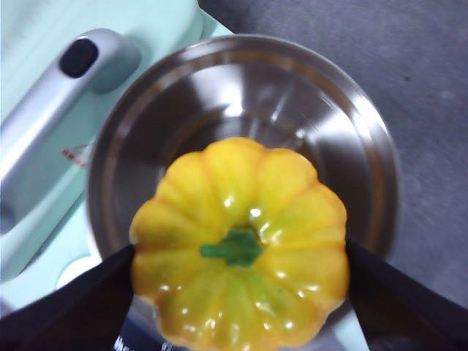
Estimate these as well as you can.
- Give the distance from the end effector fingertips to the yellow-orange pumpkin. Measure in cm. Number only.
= 2.6
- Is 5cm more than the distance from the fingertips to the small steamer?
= nope
